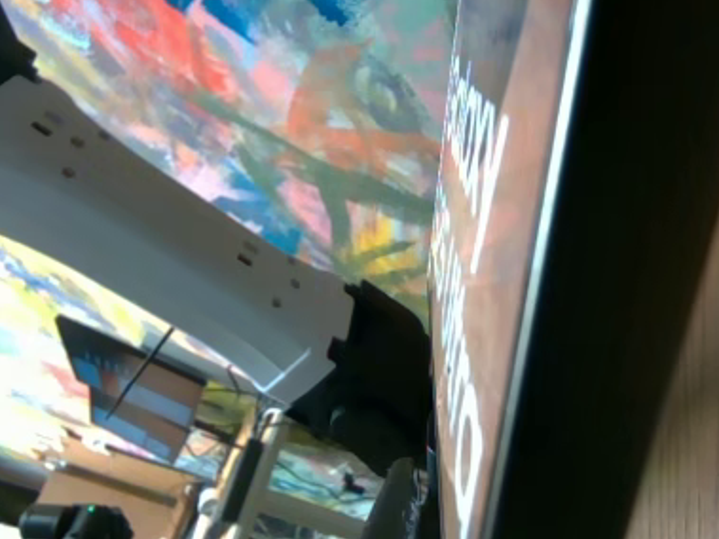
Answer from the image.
[INFO] 3D distance between the spot at pixel (389, 169) and the spot at pixel (194, 65): 353mm
[INFO] the spot at pixel (183, 204) z distance from camera: 315mm
[INFO] depth reading for the spot at pixel (718, 338): 290mm
[INFO] the spot at pixel (243, 334) camera depth: 319mm
[INFO] the spot at pixel (389, 169) distance from lens: 1076mm
[INFO] the spot at pixel (203, 306) distance from viewpoint: 312mm
[INFO] true distance the spot at pixel (183, 204) to the spot at pixel (203, 306): 52mm
